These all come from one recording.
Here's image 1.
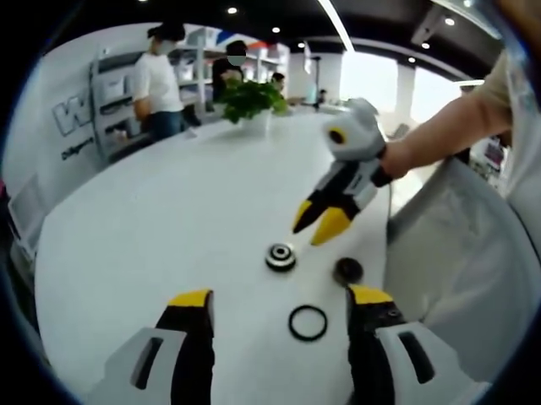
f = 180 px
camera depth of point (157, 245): 265 mm
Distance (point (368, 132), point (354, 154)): 39 mm
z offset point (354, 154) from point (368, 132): 30 mm
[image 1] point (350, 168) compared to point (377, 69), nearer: point (350, 168)
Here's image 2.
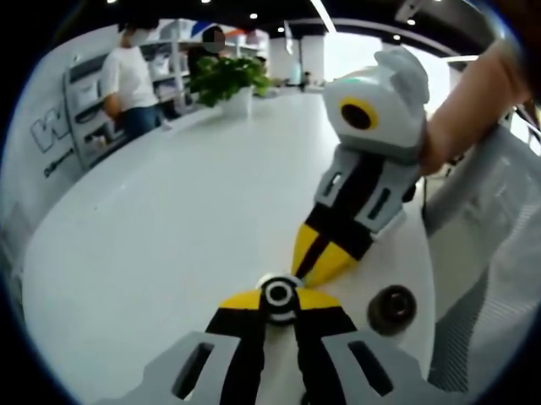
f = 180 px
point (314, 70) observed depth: 3599 mm
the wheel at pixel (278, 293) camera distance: 125 mm
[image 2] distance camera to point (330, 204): 143 mm
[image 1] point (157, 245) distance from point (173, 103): 1164 mm
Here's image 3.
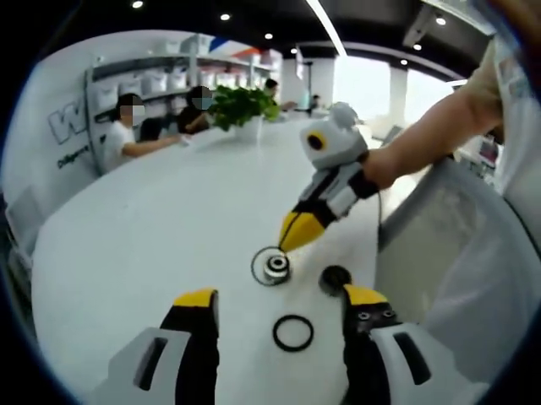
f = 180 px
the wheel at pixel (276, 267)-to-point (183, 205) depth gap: 154 mm
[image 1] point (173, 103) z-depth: 948 mm
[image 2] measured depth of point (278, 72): 3684 mm
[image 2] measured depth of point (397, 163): 106 mm
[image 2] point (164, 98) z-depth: 1771 mm
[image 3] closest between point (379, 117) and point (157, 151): point (157, 151)
